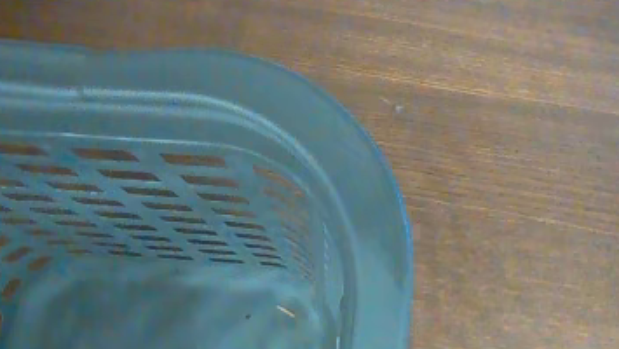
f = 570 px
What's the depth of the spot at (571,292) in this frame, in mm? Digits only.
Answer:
411
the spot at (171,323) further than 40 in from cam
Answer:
No
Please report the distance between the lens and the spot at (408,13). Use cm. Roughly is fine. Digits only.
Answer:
50
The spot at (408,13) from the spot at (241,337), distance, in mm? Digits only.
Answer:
308
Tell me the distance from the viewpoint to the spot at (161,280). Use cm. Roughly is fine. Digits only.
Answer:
44
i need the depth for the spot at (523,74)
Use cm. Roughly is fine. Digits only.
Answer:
47
